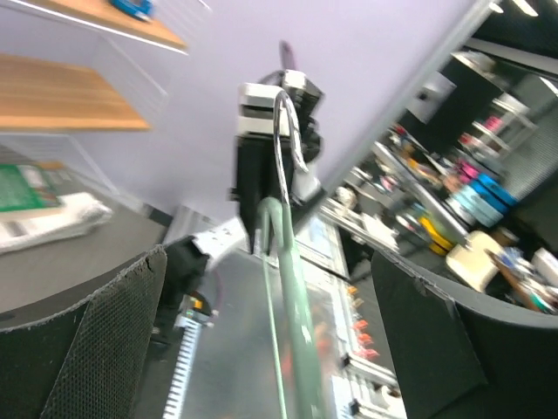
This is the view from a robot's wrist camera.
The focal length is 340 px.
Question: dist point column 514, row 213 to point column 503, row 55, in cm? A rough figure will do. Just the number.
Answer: 210

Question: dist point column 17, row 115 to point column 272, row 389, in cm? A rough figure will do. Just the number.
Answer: 62

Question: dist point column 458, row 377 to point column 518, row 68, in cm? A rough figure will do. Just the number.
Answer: 574

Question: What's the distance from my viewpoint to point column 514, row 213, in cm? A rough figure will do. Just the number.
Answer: 416

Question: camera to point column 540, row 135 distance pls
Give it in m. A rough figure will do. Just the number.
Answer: 4.02

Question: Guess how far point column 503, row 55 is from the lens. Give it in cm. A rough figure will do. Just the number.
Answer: 446

